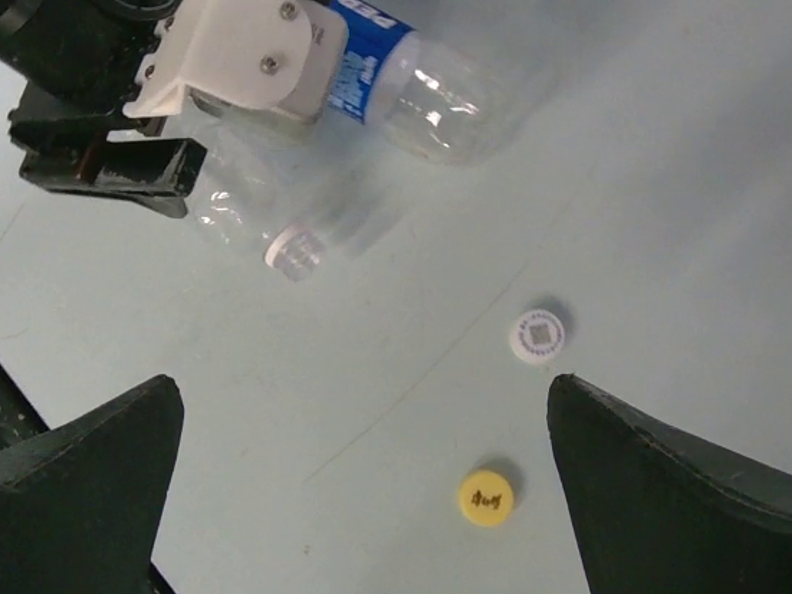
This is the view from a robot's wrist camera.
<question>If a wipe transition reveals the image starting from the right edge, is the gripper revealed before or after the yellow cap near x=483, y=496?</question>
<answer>After.</answer>
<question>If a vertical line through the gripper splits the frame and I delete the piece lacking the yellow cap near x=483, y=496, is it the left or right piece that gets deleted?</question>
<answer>Left.</answer>
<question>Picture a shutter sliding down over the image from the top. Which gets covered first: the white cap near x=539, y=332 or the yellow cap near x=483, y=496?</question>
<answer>The white cap.</answer>
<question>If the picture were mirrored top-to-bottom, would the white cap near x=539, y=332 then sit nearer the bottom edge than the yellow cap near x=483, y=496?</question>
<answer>Yes.</answer>
